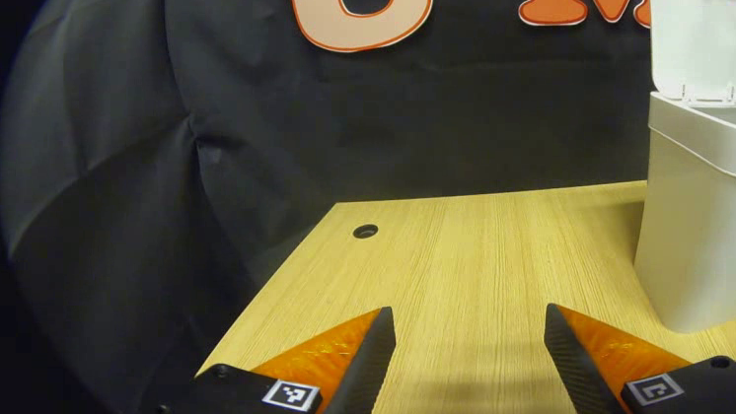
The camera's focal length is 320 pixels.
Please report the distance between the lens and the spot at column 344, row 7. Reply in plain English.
Somewhere near 0.413m.
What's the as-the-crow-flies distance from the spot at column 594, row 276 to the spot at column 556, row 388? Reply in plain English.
About 0.191m apart.
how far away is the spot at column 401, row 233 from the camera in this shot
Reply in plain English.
Depth: 0.550m.
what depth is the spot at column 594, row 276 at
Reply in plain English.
It's about 0.325m away.
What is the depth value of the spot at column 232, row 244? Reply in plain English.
Roughly 0.620m from the viewpoint.
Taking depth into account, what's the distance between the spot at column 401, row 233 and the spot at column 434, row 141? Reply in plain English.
Around 0.193m, point to point.
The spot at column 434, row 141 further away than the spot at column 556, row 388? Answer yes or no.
yes
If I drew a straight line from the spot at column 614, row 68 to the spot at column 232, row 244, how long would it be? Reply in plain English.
About 0.812m.
